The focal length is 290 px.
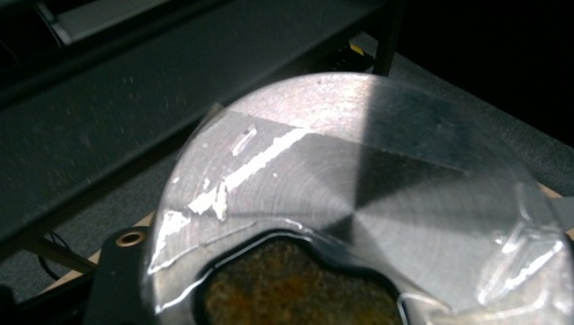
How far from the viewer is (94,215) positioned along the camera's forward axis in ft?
4.26

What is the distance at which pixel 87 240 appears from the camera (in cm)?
123.7

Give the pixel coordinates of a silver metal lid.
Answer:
(352,197)

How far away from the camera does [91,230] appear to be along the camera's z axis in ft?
4.13

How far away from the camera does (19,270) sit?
1192 millimetres

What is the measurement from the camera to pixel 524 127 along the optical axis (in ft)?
3.98

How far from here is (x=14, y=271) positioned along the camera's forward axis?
3.900 feet
